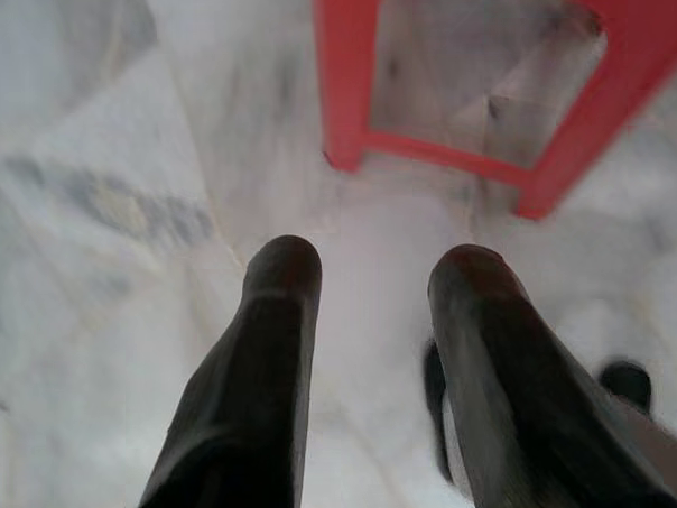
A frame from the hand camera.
depth reading for point <399, 448> - 24.4 inches
point <501, 311> z distance from camera - 2.9 inches
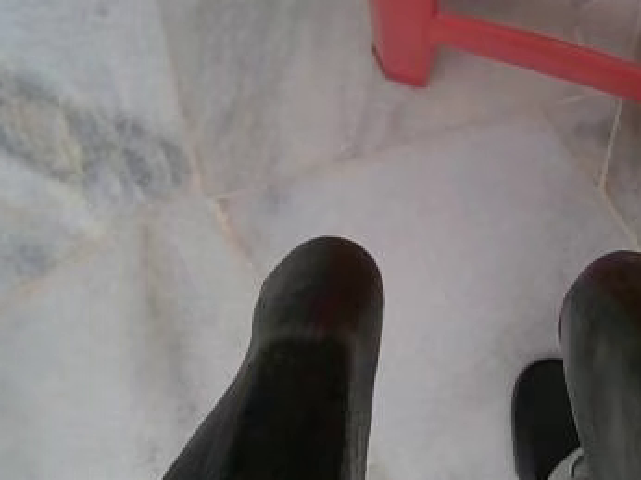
depth reading for point <206, 23> - 28.6 inches
point <360, 2> z distance from camera - 27.2 inches
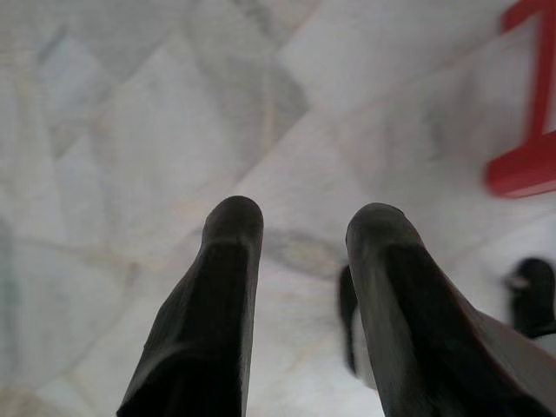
depth reading for point <88, 312> - 29.9 inches
point <100, 86> z distance from camera - 31.1 inches
